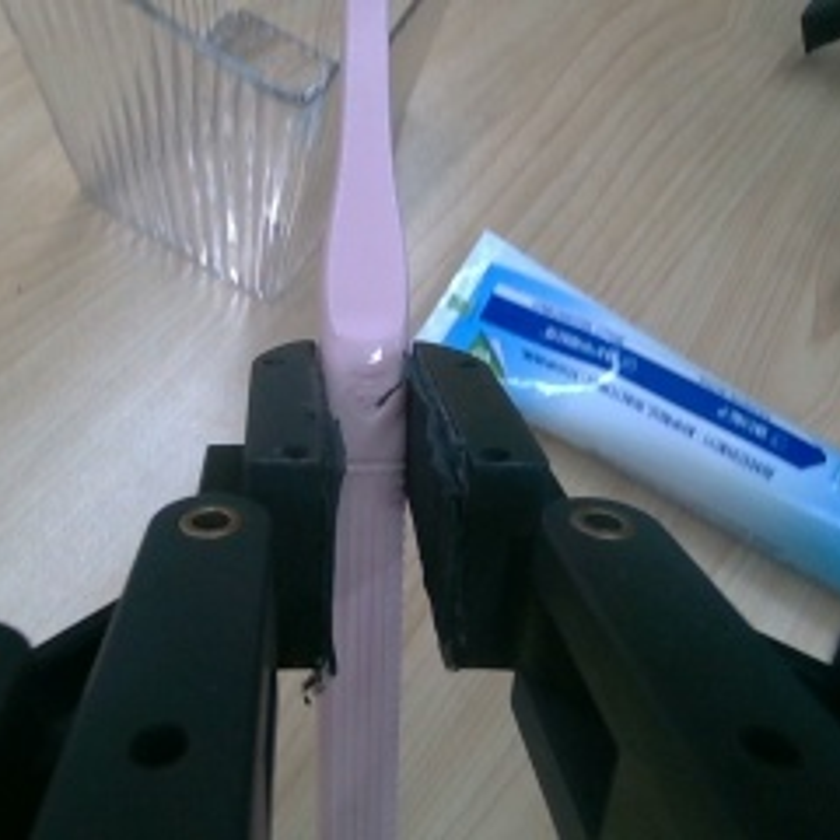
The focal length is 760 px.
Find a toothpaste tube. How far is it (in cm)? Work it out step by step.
Location: (607, 390)
Edges: (723, 524), (784, 422)
Apparent size = sqrt((784 - 723)^2 + (524 - 422)^2) = 119 px
Physical size: about 3.5 cm
Distance = focal length * physical size / apparent size = 760 * 3.5 / 119 = 22.4 cm
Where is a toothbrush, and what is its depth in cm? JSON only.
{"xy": [362, 334], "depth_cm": 10.0}
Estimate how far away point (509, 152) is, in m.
0.28
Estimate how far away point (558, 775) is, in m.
0.07
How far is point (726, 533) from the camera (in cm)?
24.8
